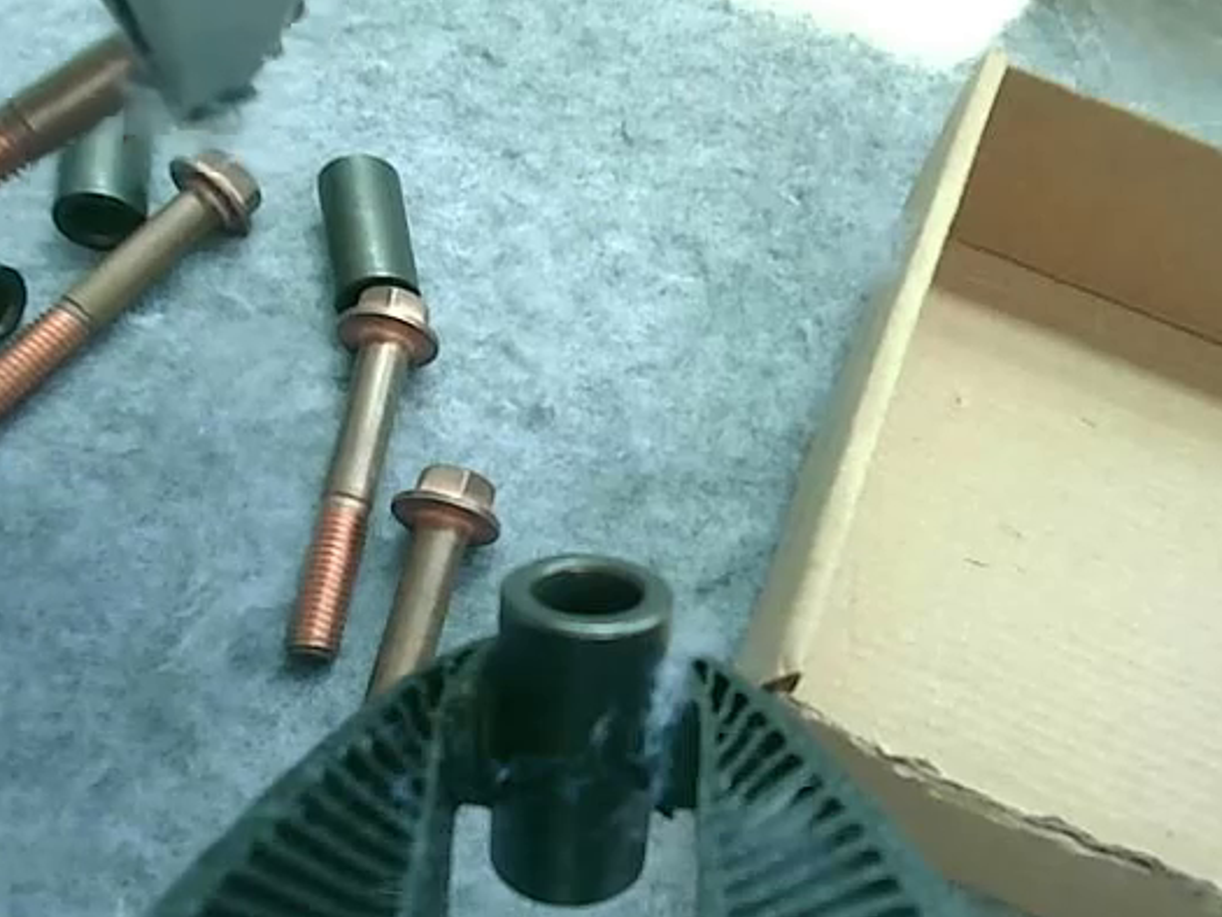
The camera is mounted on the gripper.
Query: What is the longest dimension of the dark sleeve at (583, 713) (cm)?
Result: 3.8 cm
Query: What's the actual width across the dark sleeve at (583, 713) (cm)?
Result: 1.9 cm
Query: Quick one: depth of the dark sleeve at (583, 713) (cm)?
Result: 10.6 cm
